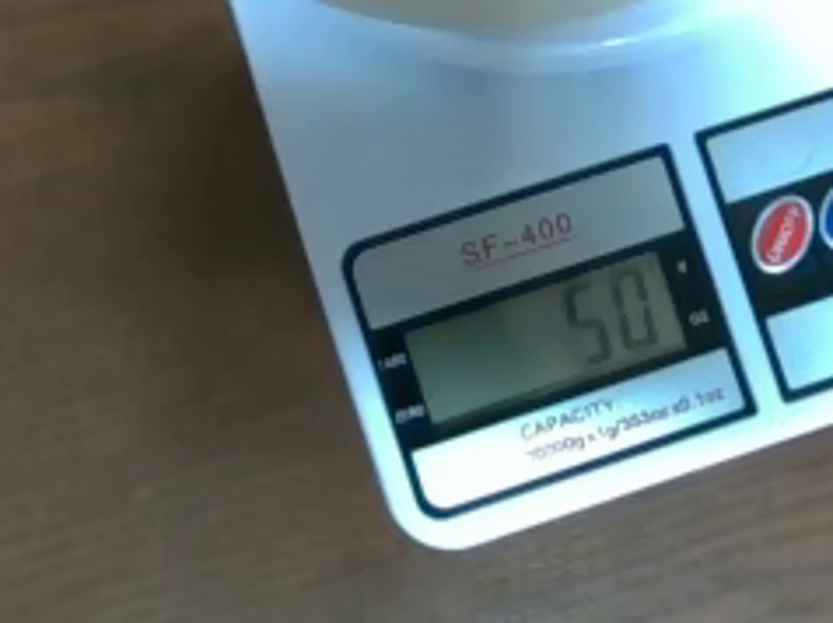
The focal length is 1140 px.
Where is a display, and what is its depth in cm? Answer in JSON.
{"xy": [572, 330], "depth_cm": 22.0}
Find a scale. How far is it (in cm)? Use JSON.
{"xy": [698, 222], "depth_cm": 22.2}
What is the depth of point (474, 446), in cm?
21.8
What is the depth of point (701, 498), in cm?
23.1
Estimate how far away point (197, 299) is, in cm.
23.8
